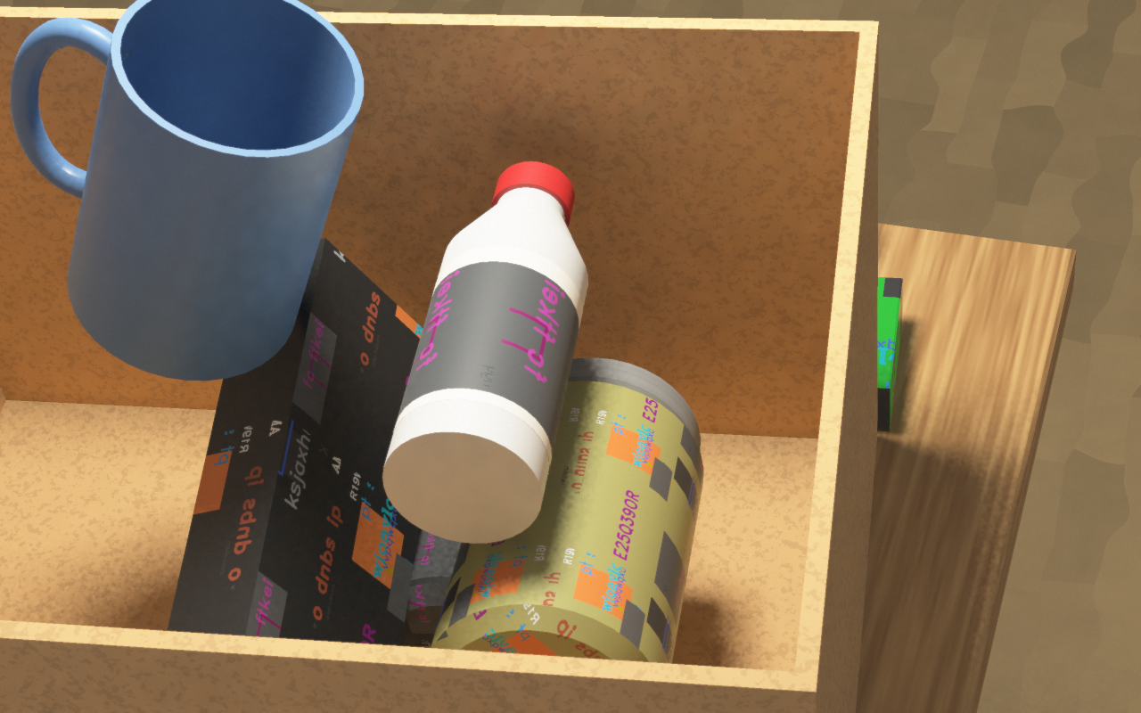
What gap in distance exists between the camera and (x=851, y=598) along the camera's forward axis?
2.655 feet

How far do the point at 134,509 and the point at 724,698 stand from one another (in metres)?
0.428

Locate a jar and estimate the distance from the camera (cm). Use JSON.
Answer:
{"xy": [593, 532], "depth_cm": 78.3}

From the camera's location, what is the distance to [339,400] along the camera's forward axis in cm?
84.8

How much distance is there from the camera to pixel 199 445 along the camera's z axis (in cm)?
101.3

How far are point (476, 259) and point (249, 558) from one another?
13.0 cm

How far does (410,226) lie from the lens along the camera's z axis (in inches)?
36.55

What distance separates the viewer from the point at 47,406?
1.039 m

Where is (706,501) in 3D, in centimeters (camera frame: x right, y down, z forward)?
(5.7, 6.1, 96.2)

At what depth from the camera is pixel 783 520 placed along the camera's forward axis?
0.951m

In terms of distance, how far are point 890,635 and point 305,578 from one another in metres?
0.243

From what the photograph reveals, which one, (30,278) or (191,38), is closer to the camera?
(191,38)

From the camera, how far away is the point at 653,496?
0.811m

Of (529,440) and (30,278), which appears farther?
(30,278)

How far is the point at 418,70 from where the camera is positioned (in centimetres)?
87.0

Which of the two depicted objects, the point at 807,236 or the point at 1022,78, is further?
the point at 1022,78

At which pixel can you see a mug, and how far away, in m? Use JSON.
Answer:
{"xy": [185, 206], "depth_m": 0.747}

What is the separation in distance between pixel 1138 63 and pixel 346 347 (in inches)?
61.71

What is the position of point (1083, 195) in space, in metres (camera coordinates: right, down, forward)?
(0.477, -0.150, 2.131)
